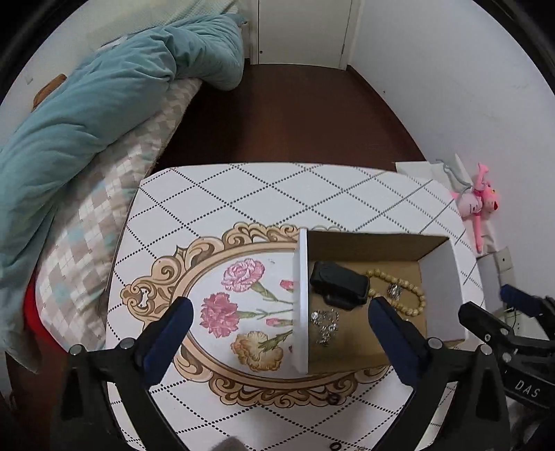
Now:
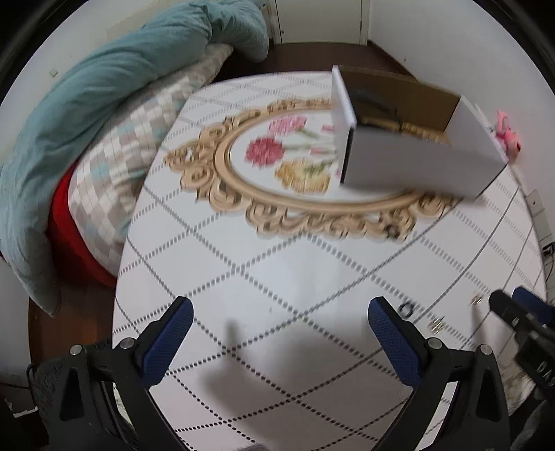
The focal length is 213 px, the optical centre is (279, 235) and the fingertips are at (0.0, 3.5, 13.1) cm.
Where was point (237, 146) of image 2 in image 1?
[193, 298]
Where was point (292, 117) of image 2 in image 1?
[249, 262]
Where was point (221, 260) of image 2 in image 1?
[195, 415]
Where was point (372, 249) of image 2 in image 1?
[314, 411]
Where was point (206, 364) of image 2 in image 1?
out of view
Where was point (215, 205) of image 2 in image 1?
[180, 370]
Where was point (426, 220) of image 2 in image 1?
[366, 384]
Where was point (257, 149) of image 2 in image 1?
[212, 311]
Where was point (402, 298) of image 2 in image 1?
[333, 440]
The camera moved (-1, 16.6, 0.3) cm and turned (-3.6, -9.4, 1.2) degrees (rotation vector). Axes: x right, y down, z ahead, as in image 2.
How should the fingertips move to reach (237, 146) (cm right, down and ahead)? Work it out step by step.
Match in image 1: (193, 298)
Lens distortion: too large to triangulate
Depth by eye ≈ 22.8 cm
Right of the camera ≈ -4.8 cm
Down from the camera ≈ -10.3 cm
From the fingertips = (right, down, depth) - fingertips = (-4.8, -10.3, 22.8) - (0.0, 3.5, 13.1) = (-4.8, -13.8, 9.7) cm
Would the fingertips close on that exact spot? no
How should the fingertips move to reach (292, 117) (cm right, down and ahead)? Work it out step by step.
Match in image 1: (249, 262)
Lens distortion: too large to triangulate
Depth by eye ≈ 24.1 cm
Right of the camera ≈ 1.7 cm
Down from the camera ≈ -15.0 cm
From the fingertips = (right, down, depth) - fingertips = (1.7, -15.0, 24.1) - (0.0, 3.5, 13.1) = (1.7, -18.5, 11.0) cm
Would the fingertips close on that exact spot? no
